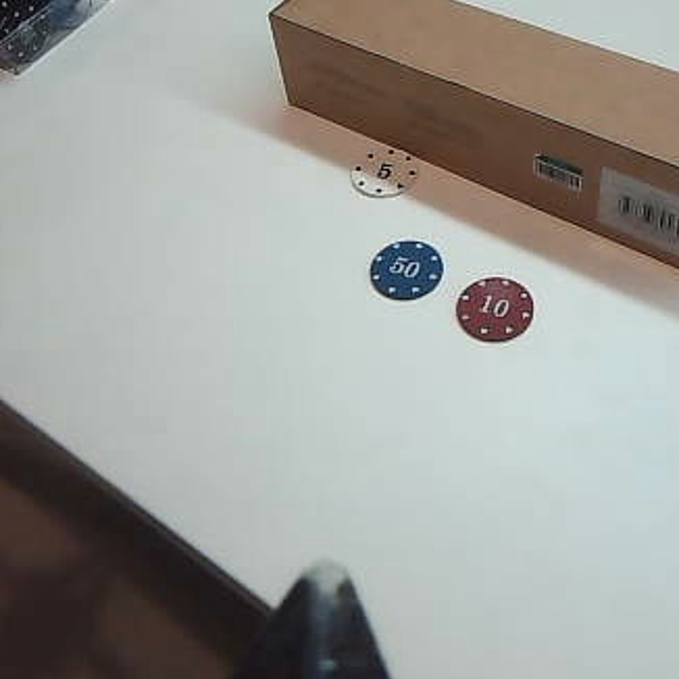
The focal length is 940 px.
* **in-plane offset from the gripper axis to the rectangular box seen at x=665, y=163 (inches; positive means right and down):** (4.7, 5.1)
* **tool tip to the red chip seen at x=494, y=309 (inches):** 15.0
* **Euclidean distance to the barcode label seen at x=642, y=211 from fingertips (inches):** 15.6
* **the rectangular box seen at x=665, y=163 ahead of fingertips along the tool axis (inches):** 13.0
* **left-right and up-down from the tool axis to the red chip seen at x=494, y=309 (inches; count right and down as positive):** (1.7, 8.1)
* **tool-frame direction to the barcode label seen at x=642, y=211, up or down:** down
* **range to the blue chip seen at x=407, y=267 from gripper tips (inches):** 15.8
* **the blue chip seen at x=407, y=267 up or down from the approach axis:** down
